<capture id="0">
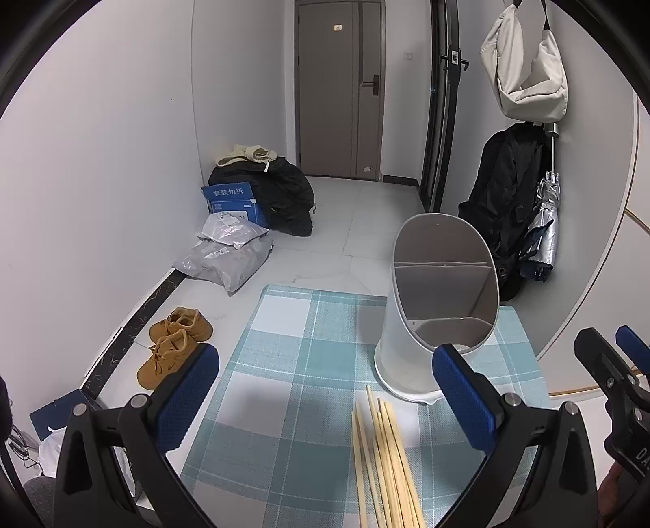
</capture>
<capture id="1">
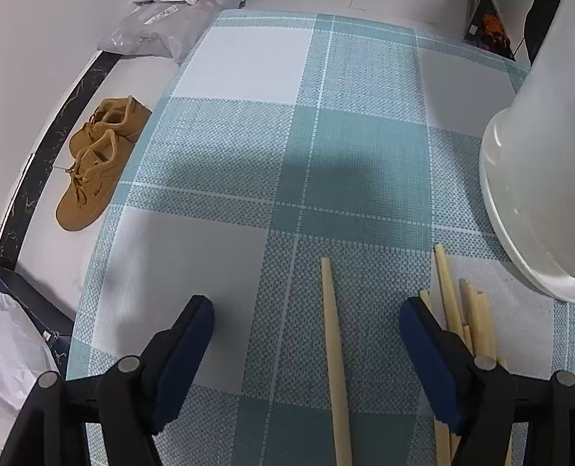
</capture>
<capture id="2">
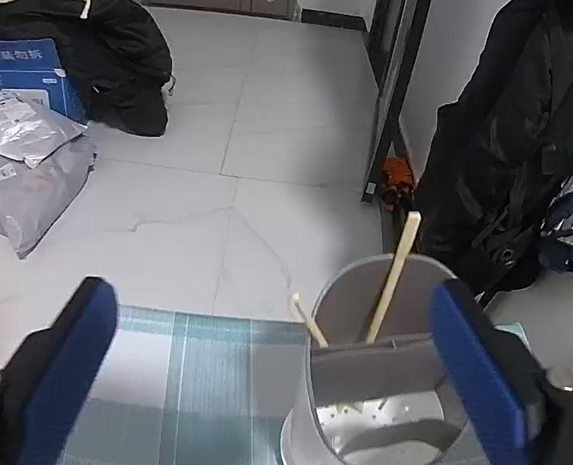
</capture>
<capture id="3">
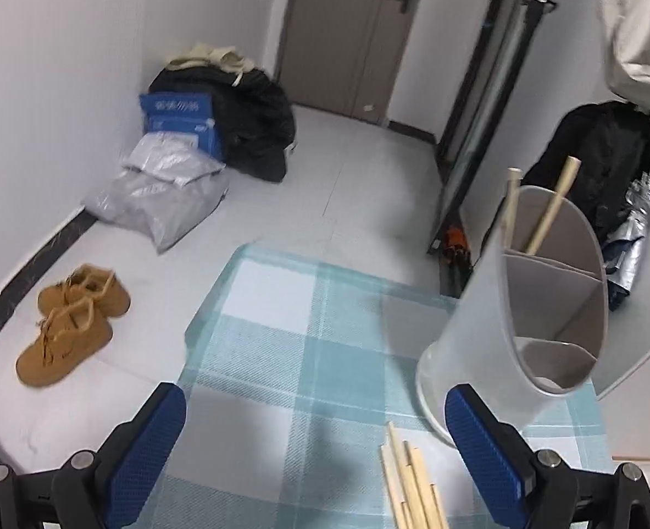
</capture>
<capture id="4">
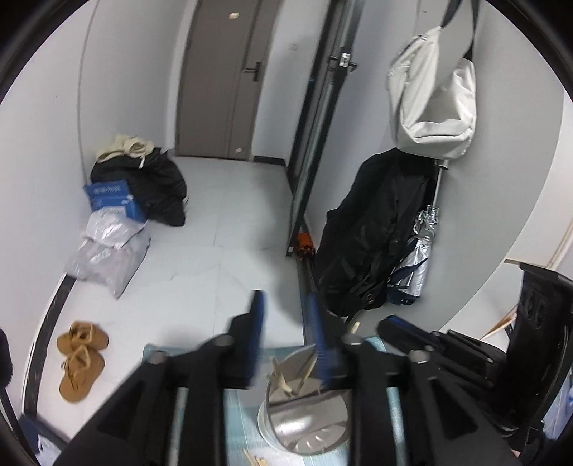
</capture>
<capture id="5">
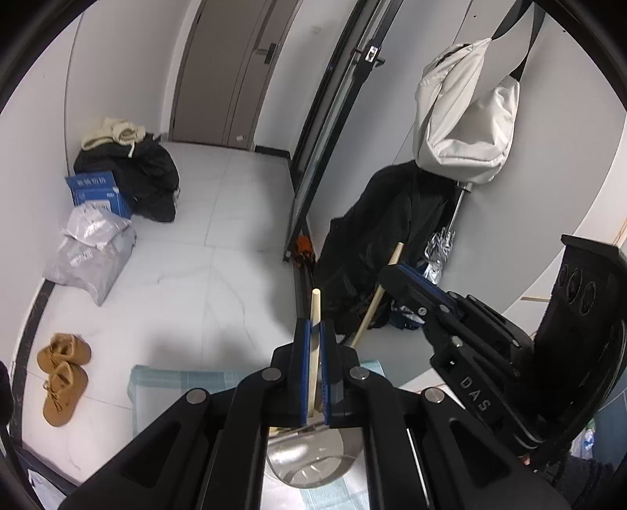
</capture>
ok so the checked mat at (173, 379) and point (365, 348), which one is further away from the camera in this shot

point (365, 348)

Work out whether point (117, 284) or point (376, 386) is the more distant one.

point (117, 284)

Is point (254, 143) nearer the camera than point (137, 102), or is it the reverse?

point (137, 102)

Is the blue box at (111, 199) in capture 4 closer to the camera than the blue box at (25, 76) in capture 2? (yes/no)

yes

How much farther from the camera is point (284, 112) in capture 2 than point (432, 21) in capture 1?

79.4 cm

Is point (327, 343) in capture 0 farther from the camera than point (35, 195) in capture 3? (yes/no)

no

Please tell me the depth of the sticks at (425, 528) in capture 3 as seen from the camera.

17.0 cm

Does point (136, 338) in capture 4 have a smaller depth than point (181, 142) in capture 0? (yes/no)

yes

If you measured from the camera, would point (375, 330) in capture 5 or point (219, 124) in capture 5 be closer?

point (375, 330) in capture 5

